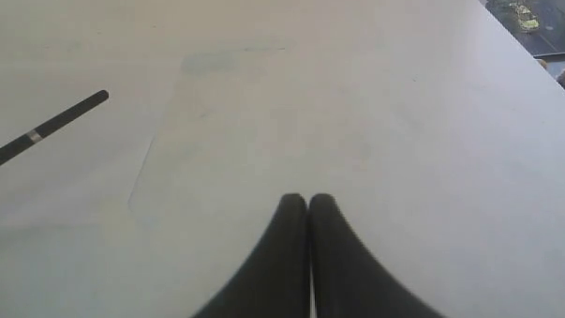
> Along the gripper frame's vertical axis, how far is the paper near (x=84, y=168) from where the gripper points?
Down: 96 millimeters
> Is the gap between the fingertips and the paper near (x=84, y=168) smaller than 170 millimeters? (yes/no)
No
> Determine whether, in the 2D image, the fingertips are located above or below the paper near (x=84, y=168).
Below
